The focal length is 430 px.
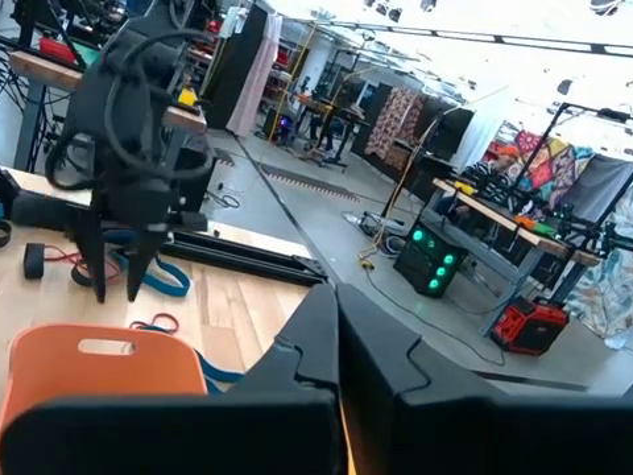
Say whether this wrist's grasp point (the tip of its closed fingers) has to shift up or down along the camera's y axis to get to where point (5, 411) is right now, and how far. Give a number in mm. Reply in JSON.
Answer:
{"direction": "down", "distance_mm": 103}

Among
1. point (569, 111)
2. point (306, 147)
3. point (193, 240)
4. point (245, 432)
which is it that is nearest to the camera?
point (245, 432)

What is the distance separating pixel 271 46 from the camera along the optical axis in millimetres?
4703

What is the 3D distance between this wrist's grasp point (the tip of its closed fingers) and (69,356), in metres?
0.328

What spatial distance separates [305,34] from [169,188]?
5410 millimetres

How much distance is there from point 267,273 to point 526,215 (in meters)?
3.296

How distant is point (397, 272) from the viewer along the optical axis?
387.6 centimetres

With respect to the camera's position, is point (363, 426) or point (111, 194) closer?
point (363, 426)

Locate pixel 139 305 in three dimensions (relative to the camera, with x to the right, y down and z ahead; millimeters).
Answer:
(-227, 87, 534)

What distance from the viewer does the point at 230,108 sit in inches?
185.73

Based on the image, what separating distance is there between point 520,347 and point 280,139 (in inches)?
145.65

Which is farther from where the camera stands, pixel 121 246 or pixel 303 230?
pixel 303 230

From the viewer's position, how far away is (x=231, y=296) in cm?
65.1

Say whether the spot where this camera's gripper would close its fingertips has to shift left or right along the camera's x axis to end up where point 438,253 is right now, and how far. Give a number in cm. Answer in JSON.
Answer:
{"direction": "right", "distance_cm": 98.6}

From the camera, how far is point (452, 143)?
14.139 ft

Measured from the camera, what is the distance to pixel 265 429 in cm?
3.4

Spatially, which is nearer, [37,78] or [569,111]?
[37,78]

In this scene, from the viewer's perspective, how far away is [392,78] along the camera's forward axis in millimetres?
5468

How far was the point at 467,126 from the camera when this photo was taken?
4436 mm

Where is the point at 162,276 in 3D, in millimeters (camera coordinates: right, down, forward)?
(-222, 56, 606)

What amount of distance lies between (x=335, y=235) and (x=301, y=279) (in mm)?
3298

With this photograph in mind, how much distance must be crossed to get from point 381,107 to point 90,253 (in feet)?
17.806

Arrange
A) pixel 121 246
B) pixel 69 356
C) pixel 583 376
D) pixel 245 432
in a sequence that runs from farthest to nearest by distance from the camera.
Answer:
pixel 583 376
pixel 121 246
pixel 69 356
pixel 245 432

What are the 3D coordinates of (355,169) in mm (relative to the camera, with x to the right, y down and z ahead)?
(504, -896, 5704)

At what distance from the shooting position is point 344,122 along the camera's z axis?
5.570 m

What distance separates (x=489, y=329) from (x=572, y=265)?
0.850 metres

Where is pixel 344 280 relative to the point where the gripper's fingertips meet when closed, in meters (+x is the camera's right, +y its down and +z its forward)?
(0.200, 0.295, 3.061)
